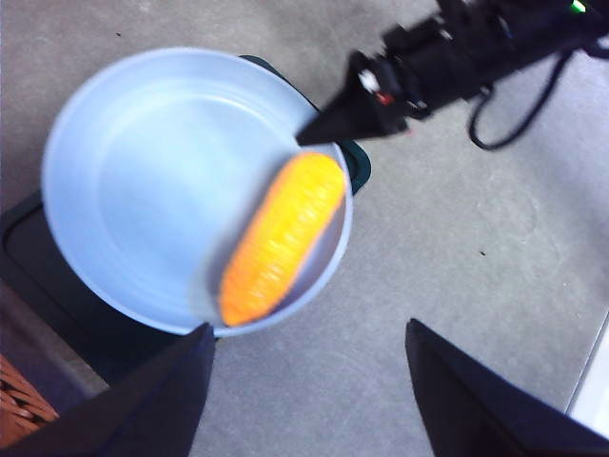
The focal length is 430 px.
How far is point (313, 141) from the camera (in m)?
0.29
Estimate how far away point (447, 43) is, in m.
0.26
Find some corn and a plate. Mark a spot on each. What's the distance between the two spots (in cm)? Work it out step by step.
Corn: at (281, 239), depth: about 27.3 cm
Plate: at (144, 190), depth: about 29.6 cm
Offset in the image plane: about 10.0 cm
Depth offset = 29.6 - 27.3 = 2.3 cm
Distance = sqrt(offset in the image plane^2 + depth offset^2) = sqrt(10.0^2 + 2.3^2) = 10.3 cm
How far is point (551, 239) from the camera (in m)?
0.43
